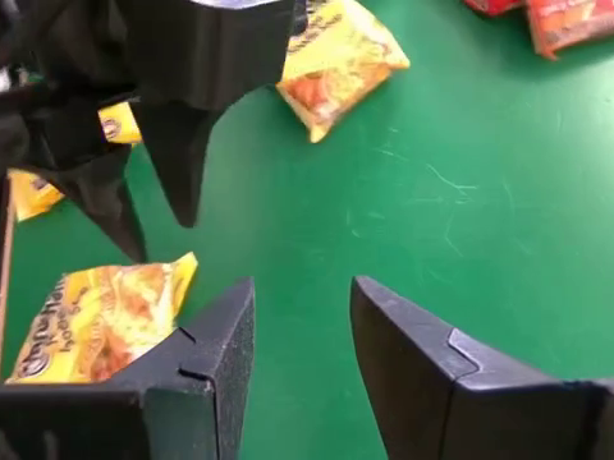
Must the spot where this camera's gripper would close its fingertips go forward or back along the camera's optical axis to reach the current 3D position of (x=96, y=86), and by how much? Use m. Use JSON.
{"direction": "forward", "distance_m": 0.044}

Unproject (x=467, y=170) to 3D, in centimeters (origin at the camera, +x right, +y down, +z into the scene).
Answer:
(14.5, -5.4, 39.4)

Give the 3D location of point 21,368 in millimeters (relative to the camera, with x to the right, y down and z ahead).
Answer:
(-192, 93, 261)

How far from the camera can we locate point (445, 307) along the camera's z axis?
33.1cm

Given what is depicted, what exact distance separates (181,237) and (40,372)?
0.501ft

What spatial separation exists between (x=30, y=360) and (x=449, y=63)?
475mm

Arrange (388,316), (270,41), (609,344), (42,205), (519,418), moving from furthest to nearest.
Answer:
(42,205) > (609,344) > (270,41) > (388,316) > (519,418)

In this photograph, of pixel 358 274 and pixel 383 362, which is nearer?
pixel 383 362

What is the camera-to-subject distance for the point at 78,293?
0.953ft

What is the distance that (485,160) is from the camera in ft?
1.31

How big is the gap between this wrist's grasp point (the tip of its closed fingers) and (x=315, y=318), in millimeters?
224

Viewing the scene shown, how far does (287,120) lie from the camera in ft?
1.40

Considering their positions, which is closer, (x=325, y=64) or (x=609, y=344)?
(x=609, y=344)

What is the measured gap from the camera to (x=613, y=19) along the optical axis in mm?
422

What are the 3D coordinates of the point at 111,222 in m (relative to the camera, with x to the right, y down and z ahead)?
(-0.091, -0.003, 0.187)

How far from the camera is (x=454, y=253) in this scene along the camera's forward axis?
0.35 metres

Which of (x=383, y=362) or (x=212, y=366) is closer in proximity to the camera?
(x=212, y=366)

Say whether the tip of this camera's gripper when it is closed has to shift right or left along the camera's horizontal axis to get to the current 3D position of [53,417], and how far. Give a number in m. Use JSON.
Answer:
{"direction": "left", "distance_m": 0.022}

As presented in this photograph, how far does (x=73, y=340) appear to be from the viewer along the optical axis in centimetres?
26.5

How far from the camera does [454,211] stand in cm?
37.3

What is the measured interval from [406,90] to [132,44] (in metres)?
0.35

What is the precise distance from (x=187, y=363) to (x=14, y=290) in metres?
0.37

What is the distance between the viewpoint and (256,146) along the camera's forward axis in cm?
41.3

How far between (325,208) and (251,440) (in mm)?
196

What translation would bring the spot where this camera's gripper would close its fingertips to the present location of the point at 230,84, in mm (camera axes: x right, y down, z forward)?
(-27, -69, 32)

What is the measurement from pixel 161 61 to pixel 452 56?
15.82 inches

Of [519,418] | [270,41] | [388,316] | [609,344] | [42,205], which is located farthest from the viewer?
[42,205]
